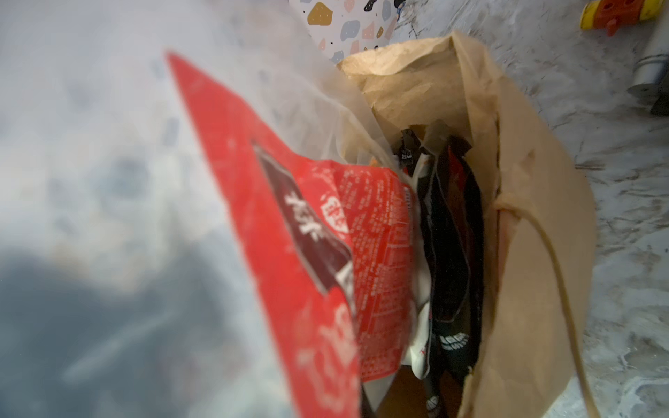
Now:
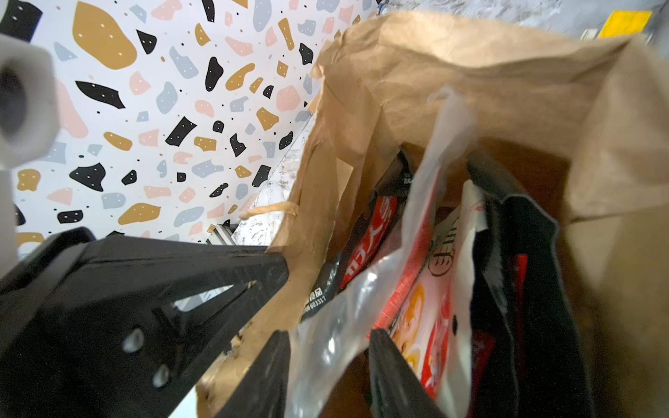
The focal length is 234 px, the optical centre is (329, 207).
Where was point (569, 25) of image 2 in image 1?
out of view
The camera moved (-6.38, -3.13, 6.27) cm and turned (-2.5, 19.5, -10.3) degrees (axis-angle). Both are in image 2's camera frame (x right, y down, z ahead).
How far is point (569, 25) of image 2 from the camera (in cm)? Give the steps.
Same point in image 1: out of view, so can't triangulate
Depth by eye ~ 33.2 cm
